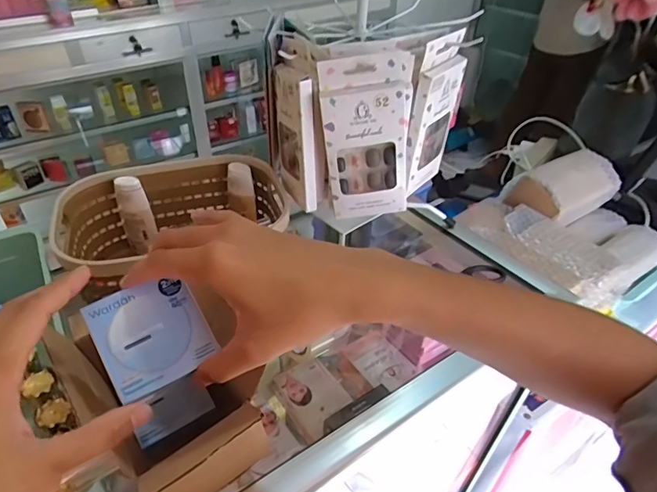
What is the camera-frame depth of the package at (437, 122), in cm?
43.8
